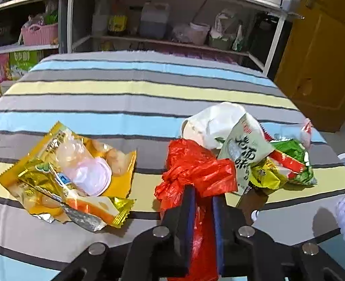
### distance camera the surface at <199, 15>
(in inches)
Maybe 45.5 in.

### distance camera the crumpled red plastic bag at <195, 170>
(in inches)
Maybe 4.7 in.

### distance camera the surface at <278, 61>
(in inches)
Maybe 40.4 in.

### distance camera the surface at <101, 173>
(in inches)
Maybe 7.4 in.

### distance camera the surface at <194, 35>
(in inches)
Maybe 43.1 in.

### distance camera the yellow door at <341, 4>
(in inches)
Maybe 27.3 in.

